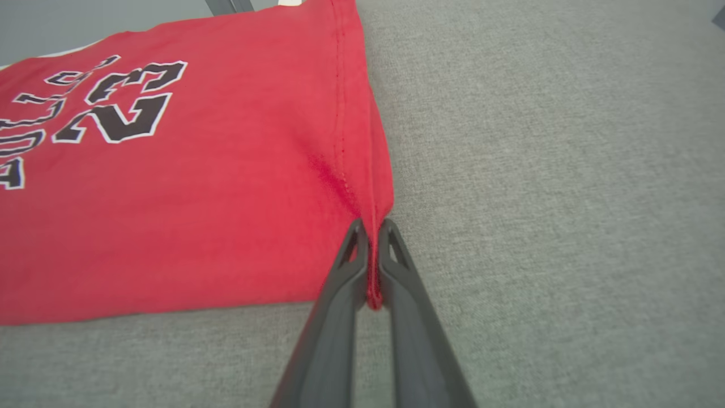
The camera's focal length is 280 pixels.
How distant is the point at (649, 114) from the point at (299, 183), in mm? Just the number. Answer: 197
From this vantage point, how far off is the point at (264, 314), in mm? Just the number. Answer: 115
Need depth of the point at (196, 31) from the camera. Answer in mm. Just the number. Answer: 220
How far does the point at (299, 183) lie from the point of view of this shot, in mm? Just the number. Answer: 132
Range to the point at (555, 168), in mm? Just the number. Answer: 137
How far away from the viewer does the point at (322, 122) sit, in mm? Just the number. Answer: 143
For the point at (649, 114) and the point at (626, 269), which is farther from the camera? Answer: point at (649, 114)
